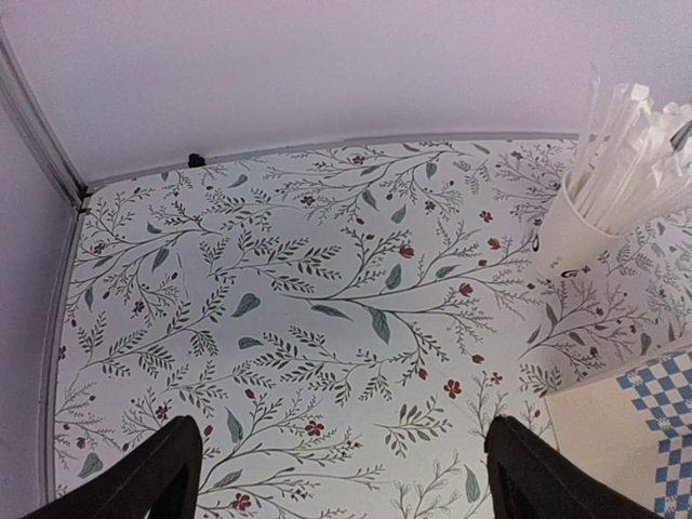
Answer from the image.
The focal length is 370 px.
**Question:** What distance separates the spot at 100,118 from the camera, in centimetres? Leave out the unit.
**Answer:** 37.8

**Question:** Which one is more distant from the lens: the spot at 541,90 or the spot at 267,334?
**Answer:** spot at 541,90

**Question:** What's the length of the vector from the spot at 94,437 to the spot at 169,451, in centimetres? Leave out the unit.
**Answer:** 29.4

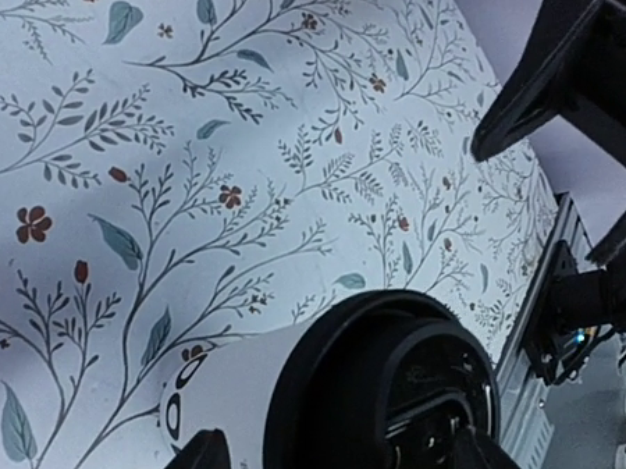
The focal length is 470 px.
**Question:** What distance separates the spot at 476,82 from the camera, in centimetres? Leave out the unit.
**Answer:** 49.7

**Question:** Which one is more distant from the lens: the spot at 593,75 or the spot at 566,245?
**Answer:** spot at 566,245

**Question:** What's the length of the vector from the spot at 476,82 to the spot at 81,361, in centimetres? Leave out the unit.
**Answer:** 48.2

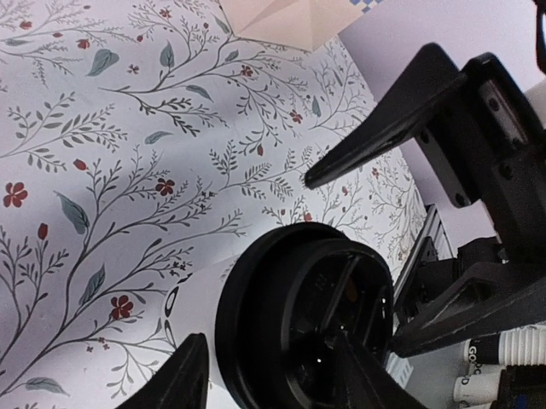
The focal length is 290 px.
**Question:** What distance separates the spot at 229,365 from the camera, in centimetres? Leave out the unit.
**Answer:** 7.9

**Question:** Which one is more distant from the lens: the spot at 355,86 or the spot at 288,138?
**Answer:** spot at 355,86

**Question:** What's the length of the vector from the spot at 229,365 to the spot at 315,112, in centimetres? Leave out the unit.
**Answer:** 31.9

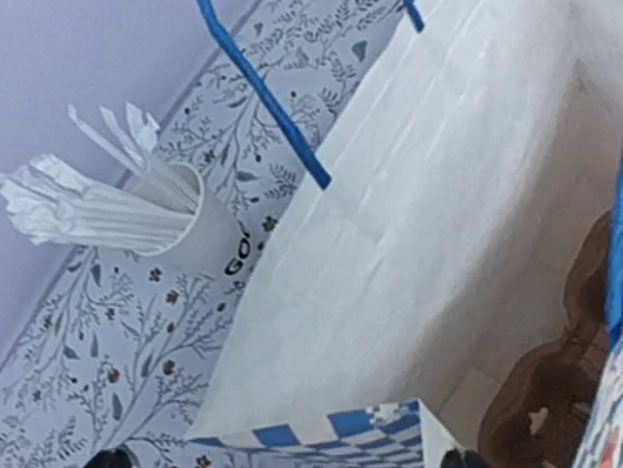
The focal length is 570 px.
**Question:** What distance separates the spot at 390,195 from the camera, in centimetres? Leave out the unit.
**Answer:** 21.7

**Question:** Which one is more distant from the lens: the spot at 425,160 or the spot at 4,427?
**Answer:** spot at 4,427

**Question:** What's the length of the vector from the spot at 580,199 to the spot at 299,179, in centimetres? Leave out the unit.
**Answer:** 26.8

